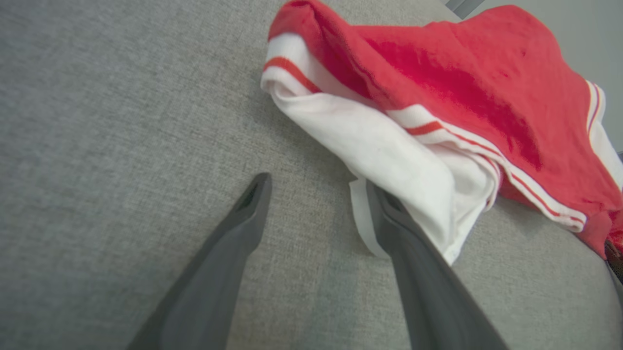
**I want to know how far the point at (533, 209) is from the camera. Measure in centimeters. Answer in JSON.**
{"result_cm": 17.2}

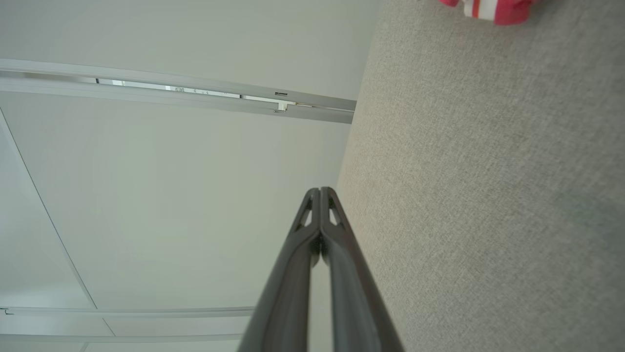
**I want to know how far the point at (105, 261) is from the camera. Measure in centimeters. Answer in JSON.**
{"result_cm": 84.4}

